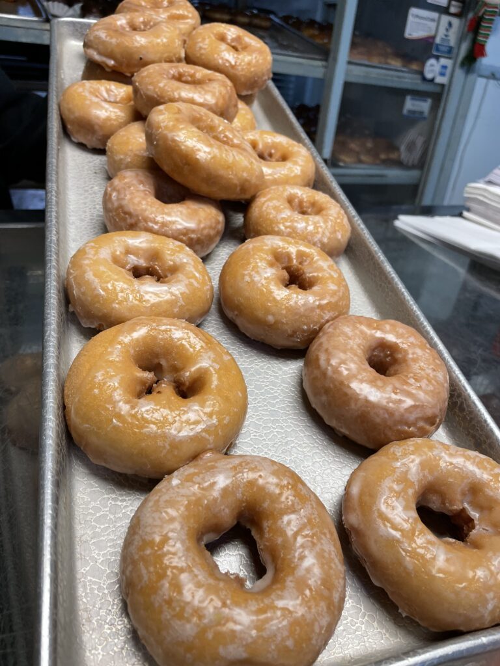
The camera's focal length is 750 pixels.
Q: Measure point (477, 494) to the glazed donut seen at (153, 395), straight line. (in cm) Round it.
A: 17 cm
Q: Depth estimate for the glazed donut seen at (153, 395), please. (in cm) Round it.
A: 38 cm
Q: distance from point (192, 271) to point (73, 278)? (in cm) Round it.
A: 7 cm
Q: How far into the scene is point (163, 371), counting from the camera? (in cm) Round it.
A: 40 cm
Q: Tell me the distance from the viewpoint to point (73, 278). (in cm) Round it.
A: 43 cm
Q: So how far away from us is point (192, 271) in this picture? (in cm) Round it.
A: 44 cm
